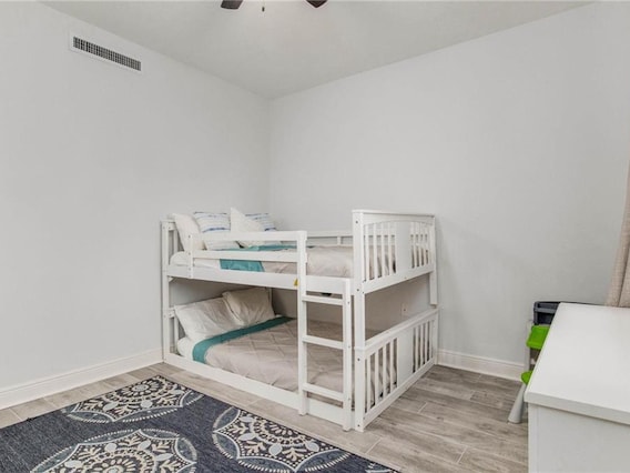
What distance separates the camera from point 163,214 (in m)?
2.94

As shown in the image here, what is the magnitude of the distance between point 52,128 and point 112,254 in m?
0.91

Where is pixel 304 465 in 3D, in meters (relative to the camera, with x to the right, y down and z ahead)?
(-0.05, 1.00, 1.62)

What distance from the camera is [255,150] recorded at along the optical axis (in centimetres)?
382

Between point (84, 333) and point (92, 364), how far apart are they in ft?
0.75

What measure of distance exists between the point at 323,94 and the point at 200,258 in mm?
1944

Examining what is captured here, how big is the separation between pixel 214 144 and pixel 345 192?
1.27 m

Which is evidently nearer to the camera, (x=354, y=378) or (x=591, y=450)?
(x=591, y=450)

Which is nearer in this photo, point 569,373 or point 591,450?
point 591,450

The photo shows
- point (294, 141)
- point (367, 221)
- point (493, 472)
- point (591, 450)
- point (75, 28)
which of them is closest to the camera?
point (591, 450)

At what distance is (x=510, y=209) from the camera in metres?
2.64

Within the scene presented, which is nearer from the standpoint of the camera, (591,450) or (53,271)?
(591,450)

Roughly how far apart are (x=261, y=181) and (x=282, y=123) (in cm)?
64

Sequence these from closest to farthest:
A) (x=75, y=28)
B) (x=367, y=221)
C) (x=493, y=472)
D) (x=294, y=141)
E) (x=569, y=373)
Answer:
(x=569, y=373) → (x=493, y=472) → (x=367, y=221) → (x=75, y=28) → (x=294, y=141)

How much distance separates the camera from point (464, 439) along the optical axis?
185cm

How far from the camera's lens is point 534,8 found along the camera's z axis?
2402 mm

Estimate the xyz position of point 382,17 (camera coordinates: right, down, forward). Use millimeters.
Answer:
(437, -1436, 2459)

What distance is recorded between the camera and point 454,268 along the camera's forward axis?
287 cm

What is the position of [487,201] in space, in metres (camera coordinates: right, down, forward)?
(1.24, -0.25, 2.72)

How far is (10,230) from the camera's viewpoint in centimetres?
213

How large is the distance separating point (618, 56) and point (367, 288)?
2.08 meters

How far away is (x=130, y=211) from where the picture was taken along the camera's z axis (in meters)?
2.73

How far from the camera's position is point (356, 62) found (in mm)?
3089
